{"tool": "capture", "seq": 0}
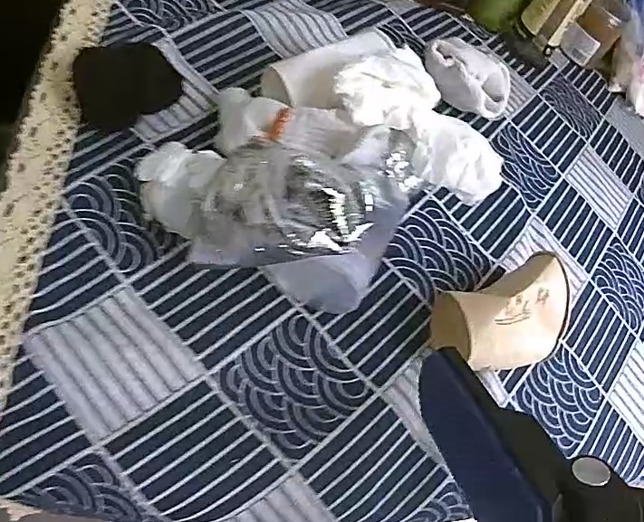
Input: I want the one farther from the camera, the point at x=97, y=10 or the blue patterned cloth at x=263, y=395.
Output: the point at x=97, y=10
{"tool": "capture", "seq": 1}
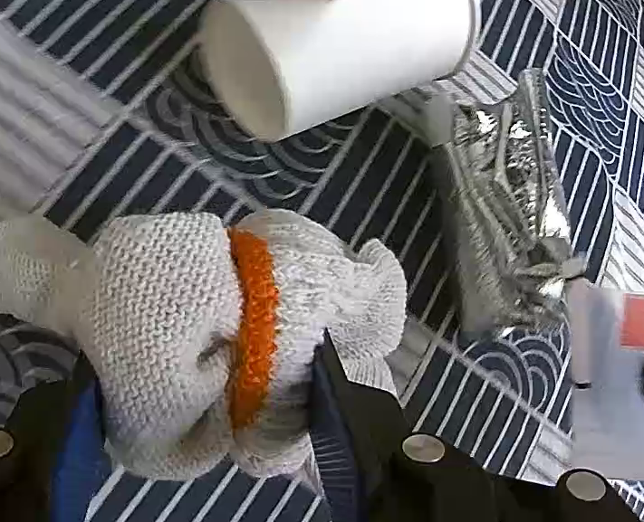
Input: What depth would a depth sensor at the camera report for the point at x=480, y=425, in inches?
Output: 8.7 inches
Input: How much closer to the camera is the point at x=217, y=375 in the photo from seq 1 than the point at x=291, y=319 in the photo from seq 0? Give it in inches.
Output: 9.4 inches
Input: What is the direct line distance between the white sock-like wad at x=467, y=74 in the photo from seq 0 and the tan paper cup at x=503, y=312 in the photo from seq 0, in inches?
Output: 8.0 inches
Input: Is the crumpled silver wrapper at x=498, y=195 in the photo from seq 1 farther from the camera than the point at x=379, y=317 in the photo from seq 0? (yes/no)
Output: no
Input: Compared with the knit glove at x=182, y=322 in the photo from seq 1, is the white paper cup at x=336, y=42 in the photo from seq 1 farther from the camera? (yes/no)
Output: yes
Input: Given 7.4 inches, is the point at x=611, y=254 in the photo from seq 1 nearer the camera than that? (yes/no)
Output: no
